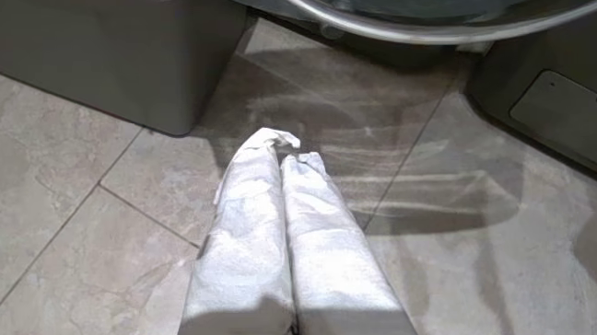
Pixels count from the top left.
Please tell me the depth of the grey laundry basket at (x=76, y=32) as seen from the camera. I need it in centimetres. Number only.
67.9
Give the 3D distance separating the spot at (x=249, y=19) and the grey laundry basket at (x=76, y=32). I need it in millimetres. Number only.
349
